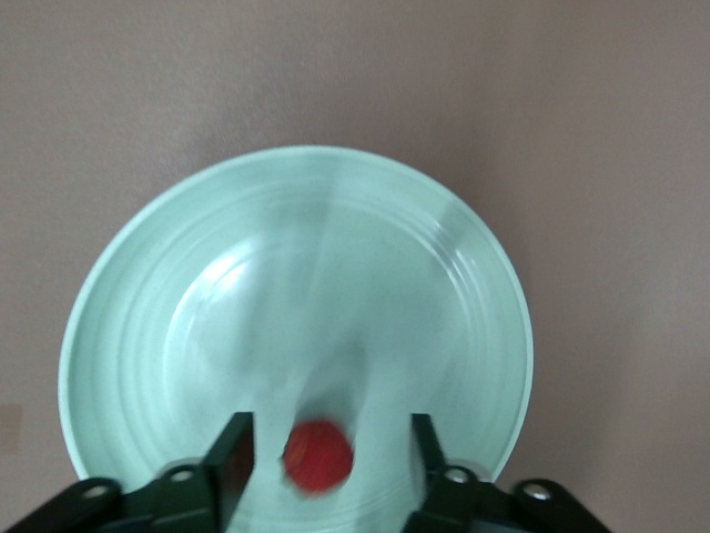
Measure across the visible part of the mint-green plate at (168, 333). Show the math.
Real size ≈ 19.2 cm
Edge pixels: (63, 339), (531, 339)
Apparent size = 531 − 63 = 468 px
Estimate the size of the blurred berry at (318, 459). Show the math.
Real size ≈ 3.1 cm
Edge pixels: (311, 420), (324, 491)
Apparent size = √((324 − 311)² + (491 − 420)²) = 72 px
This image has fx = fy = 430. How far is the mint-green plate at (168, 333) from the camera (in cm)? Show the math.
Distance = focal length × real size ÷ apparent size = 430 × 19.2 ÷ 468 = 17.6 cm
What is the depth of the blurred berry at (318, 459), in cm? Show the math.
Distance = focal length × real size ÷ apparent size = 430 × 3.1 ÷ 72 = 18.5 cm
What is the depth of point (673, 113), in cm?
22.5
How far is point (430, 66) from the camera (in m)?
0.198
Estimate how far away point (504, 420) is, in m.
0.207
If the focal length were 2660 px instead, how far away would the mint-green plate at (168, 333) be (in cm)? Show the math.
Distance = focal length × real size ÷ apparent size = 2660 × 19.2 ÷ 468 = 109.1 cm
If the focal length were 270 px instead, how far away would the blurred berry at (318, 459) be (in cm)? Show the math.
Distance = focal length × real size ÷ apparent size = 270 × 3.1 ÷ 72 = 11.6 cm
